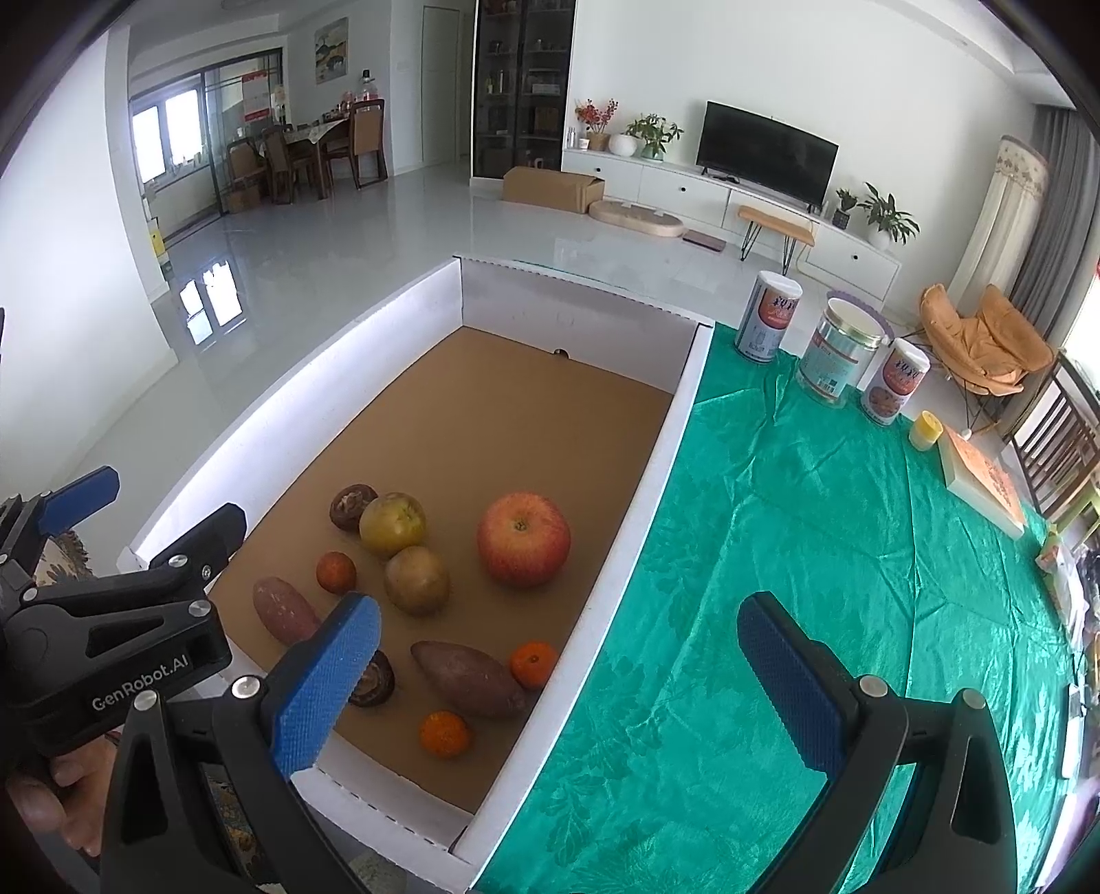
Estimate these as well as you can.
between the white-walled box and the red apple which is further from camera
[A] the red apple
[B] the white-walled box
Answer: A
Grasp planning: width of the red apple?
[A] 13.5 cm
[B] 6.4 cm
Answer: B
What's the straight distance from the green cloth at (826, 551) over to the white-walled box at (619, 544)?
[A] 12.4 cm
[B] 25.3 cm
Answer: B
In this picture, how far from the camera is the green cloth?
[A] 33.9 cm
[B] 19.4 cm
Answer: A
